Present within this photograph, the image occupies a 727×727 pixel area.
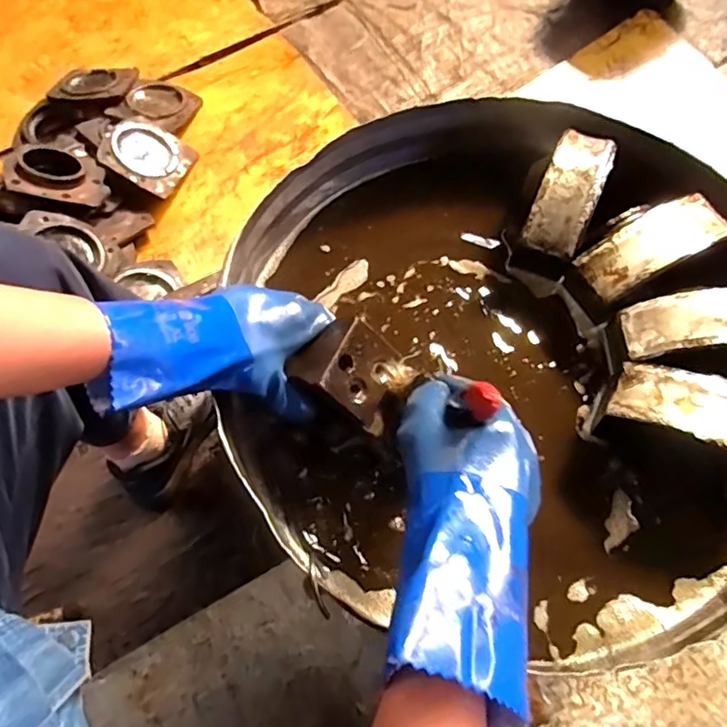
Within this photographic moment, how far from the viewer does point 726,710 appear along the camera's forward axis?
0.732 m

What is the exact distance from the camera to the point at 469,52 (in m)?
1.319

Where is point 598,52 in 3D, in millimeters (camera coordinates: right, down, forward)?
(531, -703, 1277)

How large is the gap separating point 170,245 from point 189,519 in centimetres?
53.9

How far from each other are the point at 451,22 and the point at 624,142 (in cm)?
89.8

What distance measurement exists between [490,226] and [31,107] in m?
1.130

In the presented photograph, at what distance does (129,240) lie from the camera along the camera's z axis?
3.479ft

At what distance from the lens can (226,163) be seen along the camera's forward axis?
118.2cm

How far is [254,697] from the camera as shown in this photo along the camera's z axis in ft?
2.484

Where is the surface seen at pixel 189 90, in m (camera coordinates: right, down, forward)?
(-0.398, -0.626, 1.293)

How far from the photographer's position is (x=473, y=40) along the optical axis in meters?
1.317

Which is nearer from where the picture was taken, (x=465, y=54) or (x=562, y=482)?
(x=562, y=482)

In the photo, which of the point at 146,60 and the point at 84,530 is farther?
the point at 146,60

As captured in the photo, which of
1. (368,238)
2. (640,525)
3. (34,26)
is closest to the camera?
(640,525)

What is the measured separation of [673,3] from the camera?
132.8 cm

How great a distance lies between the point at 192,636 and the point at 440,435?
0.599 metres

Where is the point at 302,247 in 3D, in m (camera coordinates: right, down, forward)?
(-0.074, -0.138, 0.677)

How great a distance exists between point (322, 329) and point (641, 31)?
49.29 inches

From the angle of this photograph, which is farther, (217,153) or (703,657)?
(217,153)

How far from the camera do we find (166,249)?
1.095 meters

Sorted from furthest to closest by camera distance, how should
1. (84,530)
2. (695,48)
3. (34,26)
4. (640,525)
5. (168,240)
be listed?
(34,26)
(695,48)
(168,240)
(84,530)
(640,525)

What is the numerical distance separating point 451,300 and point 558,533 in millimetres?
271

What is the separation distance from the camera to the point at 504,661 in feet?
0.934
